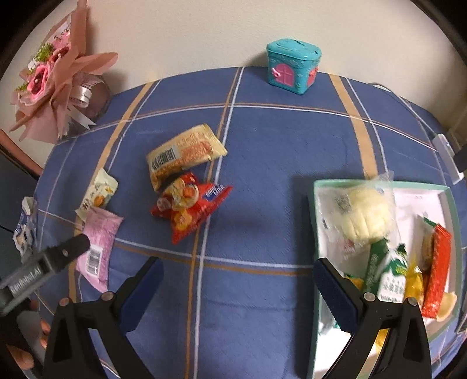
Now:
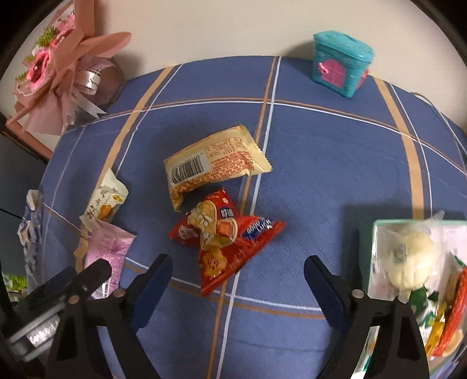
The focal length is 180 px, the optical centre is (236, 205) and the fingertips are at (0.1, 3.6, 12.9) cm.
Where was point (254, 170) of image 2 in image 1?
[213, 154]
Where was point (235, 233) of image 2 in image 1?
[197, 195]
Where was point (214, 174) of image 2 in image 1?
[183, 159]
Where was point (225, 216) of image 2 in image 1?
[190, 186]
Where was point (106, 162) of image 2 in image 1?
[99, 164]
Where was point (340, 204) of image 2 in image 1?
[289, 176]
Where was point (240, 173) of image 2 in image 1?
[203, 158]
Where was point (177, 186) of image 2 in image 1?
[156, 172]
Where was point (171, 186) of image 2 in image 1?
[152, 172]
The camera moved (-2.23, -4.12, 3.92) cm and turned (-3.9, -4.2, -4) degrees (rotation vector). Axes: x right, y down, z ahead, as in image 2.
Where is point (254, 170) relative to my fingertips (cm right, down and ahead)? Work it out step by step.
In image 1: (213, 154)
Lens distortion: small
With the camera's turn undone = (213, 154) rotated by (3.9, 4.2, 4) degrees = (230, 140)
Disparity in y = 140 - 170 = -30 px
Pixels from centre = 140 - 205 = -65 px
Depth = (focal length * move down - pixels from centre * move ahead) / disparity = (180 * (-4.12) - (-65) * 3.92) / (-30) = (-741.6 - (-254.8)) / (-30) = -486.8 / (-30) = 16.2 cm
Right of the camera = (x - centre x) * depth / focal length = (254 - 236) * 16.2 / 180 = 1.6 cm
Down from the camera = (y - centre y) * depth / focal length = (170 - 205) * 16.2 / 180 = -3.1 cm
From the fingertips = (right, down, depth) - fingertips = (1.6, -3.1, 16.2) - (0.1, 3.6, 12.9) = (1.5, -6.7, 3.3) cm
If I closed now, would that point be between the fingertips? no
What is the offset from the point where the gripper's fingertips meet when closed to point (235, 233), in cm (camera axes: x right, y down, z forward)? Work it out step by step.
In image 1: (197, 195)
Lens distortion: small
With the camera's turn undone = (197, 195) rotated by (3.9, 4.2, 4) degrees = (212, 181)
Disparity in y = 181 - 233 = -52 px
Pixels from centre = 181 - 205 = -24 px
Depth = (focal length * move down - pixels from centre * move ahead) / disparity = (180 * (-4.12) - (-24) * 3.92) / (-52) = (-741.6 - (-94.08)) / (-52) = -647.52 / (-52) = 12.5 cm
Right of the camera = (x - centre x) * depth / focal length = (235 - 236) * 12.5 / 180 = -0.1 cm
Down from the camera = (y - centre y) * depth / focal length = (233 - 205) * 12.5 / 180 = 1.9 cm
From the fingertips = (right, down, depth) - fingertips = (-0.1, 1.9, 12.5) - (0.1, 3.6, 12.9) = (-0.2, -1.7, -0.4) cm
If I closed now, would that point be between the fingertips? maybe
